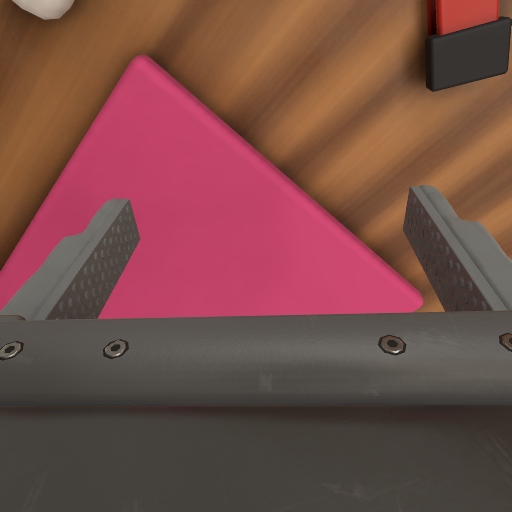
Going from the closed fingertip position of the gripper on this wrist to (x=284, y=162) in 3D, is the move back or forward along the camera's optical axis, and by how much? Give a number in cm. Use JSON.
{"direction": "forward", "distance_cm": 8.7}

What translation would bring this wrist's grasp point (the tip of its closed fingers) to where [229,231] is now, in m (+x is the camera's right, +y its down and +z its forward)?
(-0.022, 0.001, 0.097)

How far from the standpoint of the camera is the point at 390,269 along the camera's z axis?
10.96 inches

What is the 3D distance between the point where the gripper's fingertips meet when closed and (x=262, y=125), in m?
0.097

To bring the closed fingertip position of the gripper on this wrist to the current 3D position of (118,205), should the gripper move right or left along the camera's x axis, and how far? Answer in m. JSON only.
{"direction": "left", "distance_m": 0.059}

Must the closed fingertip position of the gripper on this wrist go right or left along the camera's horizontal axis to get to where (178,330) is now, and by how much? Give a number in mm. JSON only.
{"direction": "left", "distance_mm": 20}

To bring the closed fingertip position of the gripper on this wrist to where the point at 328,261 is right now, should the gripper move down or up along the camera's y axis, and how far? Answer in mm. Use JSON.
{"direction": "down", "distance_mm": 21}

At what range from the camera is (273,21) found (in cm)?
20.7

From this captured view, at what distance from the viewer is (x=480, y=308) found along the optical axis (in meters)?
0.099

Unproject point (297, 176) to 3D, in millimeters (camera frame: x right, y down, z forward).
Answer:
(27, -51, 255)

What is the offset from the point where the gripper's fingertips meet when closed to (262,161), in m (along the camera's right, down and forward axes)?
(-0.001, -0.039, 0.073)

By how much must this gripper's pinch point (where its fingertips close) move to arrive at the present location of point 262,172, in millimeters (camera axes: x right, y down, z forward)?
(-1, -33, 73)

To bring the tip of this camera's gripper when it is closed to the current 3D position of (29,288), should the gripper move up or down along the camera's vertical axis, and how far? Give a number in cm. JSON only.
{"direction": "down", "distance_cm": 2.7}

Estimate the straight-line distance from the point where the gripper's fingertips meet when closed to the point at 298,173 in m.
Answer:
0.100

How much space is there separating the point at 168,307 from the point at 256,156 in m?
0.135

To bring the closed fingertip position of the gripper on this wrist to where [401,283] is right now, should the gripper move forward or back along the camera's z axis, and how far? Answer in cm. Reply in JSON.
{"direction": "forward", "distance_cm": 11.7}

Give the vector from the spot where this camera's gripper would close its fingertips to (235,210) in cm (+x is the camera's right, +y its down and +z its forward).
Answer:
(-1.8, -1.2, 8.8)

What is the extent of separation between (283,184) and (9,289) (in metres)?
0.220

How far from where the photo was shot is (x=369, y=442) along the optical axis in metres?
0.055

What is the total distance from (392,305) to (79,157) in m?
0.232
